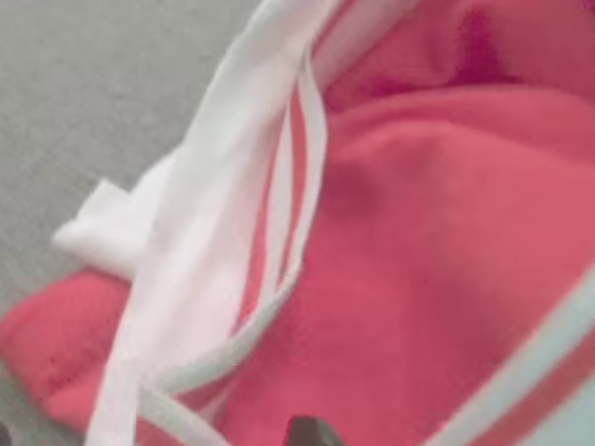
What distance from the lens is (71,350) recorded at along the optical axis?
133mm

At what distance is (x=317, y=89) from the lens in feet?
0.510

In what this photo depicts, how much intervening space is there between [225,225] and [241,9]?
0.173 meters

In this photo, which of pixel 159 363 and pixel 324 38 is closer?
pixel 159 363

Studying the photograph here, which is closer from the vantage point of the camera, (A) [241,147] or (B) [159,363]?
(B) [159,363]

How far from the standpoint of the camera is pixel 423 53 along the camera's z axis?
164 mm

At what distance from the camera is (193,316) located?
126 mm

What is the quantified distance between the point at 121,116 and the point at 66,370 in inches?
4.61

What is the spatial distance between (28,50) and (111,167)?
105 millimetres

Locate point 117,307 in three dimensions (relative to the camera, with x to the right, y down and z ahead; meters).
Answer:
(-0.036, 0.016, 0.139)

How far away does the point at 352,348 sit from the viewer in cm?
12.4

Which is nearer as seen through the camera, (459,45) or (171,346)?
(171,346)

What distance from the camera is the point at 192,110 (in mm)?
228

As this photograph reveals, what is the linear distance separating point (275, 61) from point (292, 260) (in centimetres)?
5.6

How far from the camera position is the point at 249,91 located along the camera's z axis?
0.162 meters

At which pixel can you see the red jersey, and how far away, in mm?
[496, 250], 118 mm

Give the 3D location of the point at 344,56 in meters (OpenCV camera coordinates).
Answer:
(0.009, -0.035, 0.165)

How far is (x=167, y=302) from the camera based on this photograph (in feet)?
0.425
